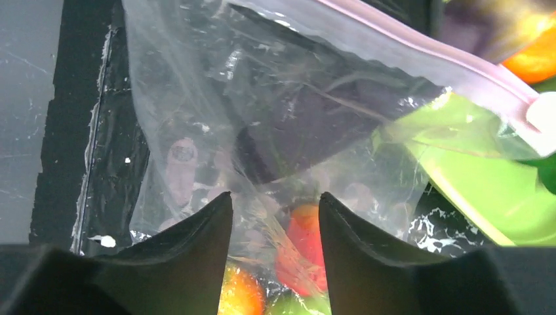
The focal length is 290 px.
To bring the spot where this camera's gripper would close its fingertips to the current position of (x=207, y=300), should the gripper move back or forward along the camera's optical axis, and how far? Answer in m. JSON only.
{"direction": "back", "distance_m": 0.056}

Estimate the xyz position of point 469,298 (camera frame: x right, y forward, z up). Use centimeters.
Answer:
(2.5, 3.6, -1.8)

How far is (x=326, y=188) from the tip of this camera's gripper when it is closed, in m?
0.149

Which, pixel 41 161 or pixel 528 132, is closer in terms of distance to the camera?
pixel 528 132

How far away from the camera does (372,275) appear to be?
0.062m

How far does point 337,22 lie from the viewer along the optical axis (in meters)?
0.102

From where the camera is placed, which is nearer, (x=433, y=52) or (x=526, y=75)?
(x=433, y=52)

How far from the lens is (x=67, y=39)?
31.3 centimetres

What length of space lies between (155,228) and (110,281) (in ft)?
0.951

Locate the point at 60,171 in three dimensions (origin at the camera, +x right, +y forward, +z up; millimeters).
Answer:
(-239, 308, -12)

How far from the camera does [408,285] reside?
4.8 centimetres

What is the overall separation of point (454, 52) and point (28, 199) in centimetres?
40.5

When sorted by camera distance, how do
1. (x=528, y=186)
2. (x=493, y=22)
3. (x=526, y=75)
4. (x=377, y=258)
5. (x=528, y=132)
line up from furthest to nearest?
(x=528, y=186) > (x=526, y=75) > (x=528, y=132) > (x=493, y=22) > (x=377, y=258)

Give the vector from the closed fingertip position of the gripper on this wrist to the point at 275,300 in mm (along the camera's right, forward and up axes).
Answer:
(-1, 124, -116)

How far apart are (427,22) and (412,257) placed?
0.261ft

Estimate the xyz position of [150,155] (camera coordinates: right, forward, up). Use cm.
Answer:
(-14.0, 31.1, 0.6)

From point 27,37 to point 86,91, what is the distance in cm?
9.2

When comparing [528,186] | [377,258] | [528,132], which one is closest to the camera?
[377,258]

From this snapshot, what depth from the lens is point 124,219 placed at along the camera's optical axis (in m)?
0.310

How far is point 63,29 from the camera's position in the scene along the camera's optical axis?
31.4cm

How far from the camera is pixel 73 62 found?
0.312 m

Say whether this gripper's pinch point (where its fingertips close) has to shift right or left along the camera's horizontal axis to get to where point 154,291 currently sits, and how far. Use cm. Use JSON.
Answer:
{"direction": "left", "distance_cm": 2.2}

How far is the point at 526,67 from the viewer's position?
25.1cm

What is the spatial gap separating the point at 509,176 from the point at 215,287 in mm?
327

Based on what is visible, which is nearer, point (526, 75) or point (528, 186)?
point (526, 75)

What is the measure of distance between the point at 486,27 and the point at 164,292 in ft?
0.426

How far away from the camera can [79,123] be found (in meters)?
0.310
